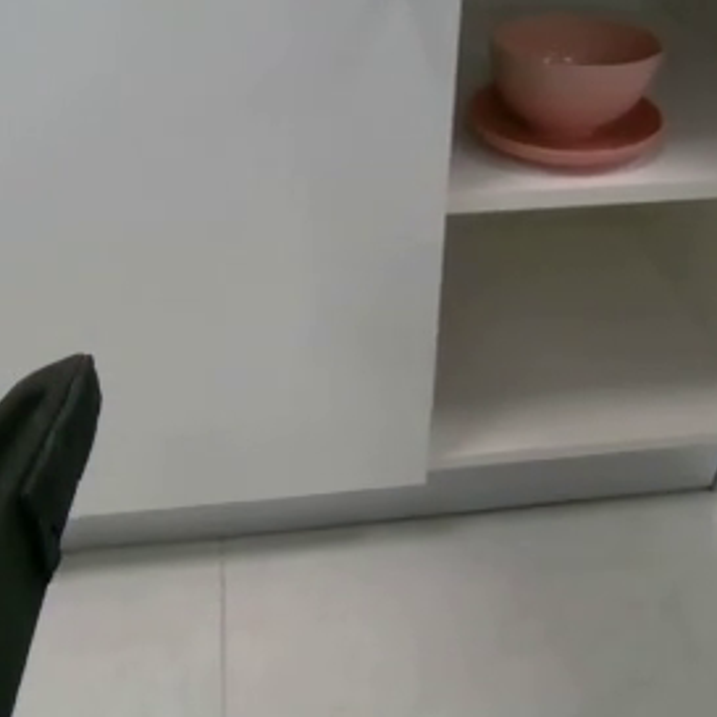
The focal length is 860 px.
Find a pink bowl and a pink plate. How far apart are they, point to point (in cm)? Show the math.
Pink bowl: pixel (544, 80), depth ≈ 69.1 cm
Pink plate: pixel (631, 132), depth ≈ 72.1 cm
Gap across the image ≈ 8.5 cm
Depth gap = 72.1 - 69.1 = 3.0 cm
Straight-line distance = √(gap across the image² + depth gap²) = √(8.5² + 3.0²) = 9.0 cm
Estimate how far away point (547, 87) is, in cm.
69.4
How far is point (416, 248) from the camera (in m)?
0.684
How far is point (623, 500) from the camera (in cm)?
95.6
